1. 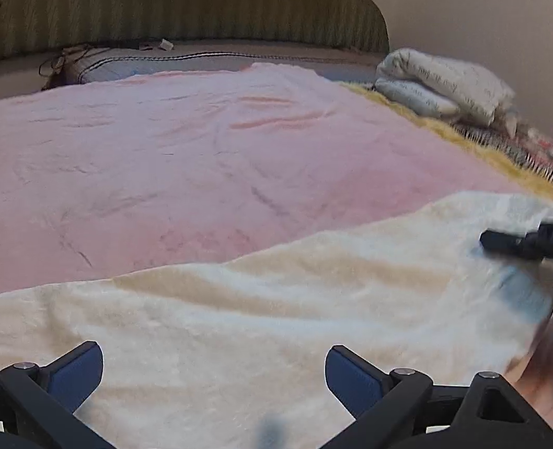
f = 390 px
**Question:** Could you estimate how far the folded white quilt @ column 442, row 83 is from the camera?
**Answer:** Roughly 90.6 centimetres from the viewpoint.

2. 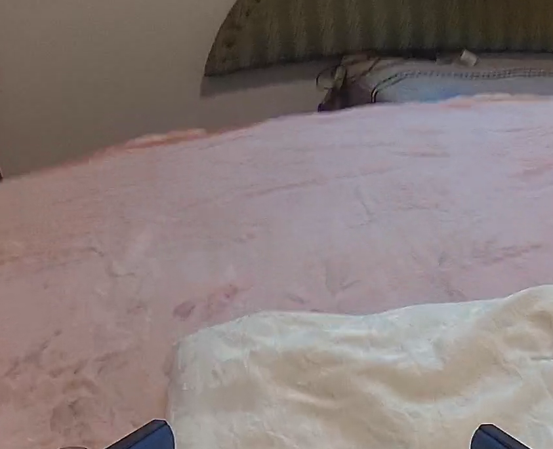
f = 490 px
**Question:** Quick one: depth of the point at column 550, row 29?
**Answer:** Estimated at 131.9 centimetres.

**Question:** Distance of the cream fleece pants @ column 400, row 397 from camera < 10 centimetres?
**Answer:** no

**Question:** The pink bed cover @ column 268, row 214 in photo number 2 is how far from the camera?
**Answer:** It's roughly 44.6 centimetres from the lens.

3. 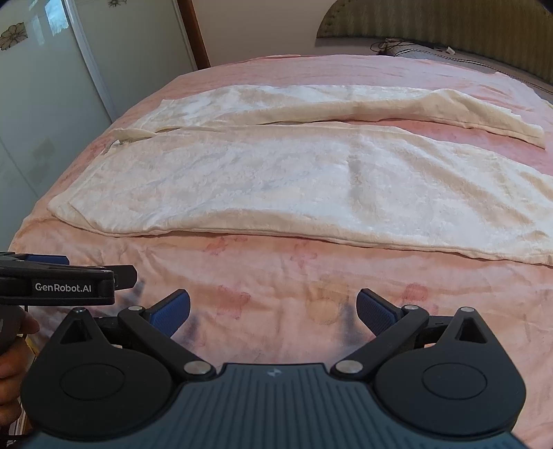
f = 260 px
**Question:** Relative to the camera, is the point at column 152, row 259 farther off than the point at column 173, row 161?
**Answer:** no

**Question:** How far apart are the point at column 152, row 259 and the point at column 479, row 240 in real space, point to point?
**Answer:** Best guess: 31.8 centimetres.

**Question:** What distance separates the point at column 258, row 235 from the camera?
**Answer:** The camera is 23.9 centimetres from the point at column 258, row 235.

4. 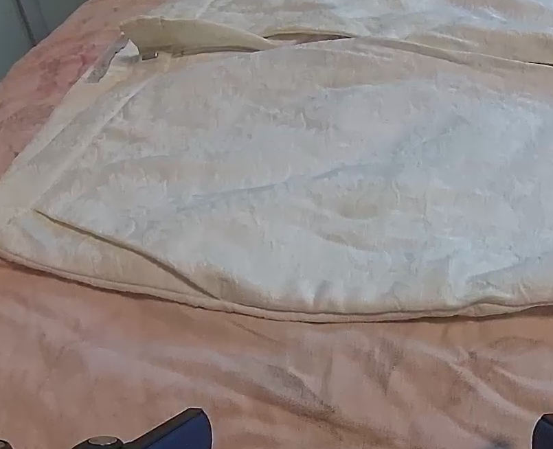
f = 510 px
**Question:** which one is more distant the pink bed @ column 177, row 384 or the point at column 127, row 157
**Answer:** Looks like the point at column 127, row 157.

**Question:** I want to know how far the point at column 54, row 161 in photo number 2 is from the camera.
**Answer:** The depth is 142.9 centimetres.

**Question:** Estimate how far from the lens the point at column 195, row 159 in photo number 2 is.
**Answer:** About 60.1 centimetres.

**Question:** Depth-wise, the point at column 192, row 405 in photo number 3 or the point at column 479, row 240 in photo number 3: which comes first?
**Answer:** The point at column 192, row 405 in photo number 3.

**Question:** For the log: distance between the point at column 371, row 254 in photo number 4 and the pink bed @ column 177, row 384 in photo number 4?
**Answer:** 10.4 centimetres

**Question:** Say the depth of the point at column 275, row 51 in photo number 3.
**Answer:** About 126.5 centimetres.

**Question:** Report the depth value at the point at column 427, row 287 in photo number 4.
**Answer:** Estimated at 21.3 centimetres.

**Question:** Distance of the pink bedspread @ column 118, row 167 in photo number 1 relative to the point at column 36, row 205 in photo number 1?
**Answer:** Straight line: 9.8 centimetres.

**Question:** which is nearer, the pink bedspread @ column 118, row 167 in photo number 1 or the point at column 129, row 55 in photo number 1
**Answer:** The pink bedspread @ column 118, row 167 in photo number 1 is the nearer one.

